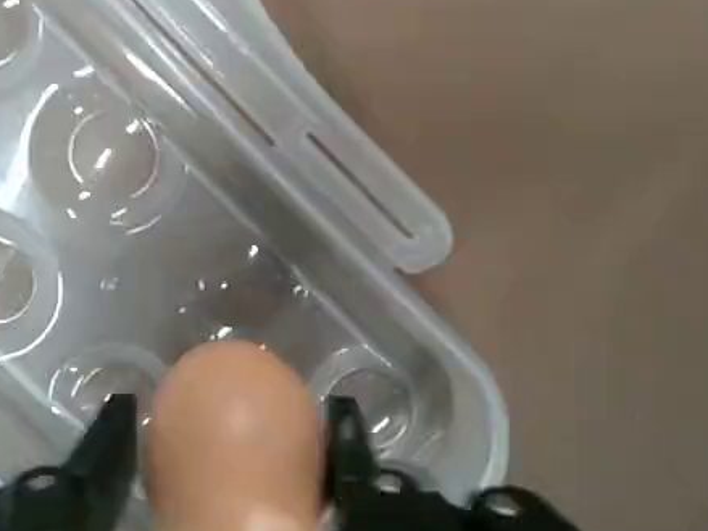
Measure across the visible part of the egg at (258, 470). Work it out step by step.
Real span ≈ 3.8 cm
Endpoints: (145, 470), (321, 470)
Apparent span = 321 − 145 = 176 px
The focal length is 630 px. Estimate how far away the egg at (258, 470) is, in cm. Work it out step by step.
Distance = focal length × real span ÷ apparent span = 630 × 3.8 ÷ 176 = 13.6 cm
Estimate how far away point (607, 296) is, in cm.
16.4
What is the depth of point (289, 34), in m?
0.159
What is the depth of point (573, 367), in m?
0.166
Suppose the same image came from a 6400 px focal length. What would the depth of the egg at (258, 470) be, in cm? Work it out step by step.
Distance = focal length × real span ÷ apparent span = 6400 × 3.8 ÷ 176 = 138.2 cm
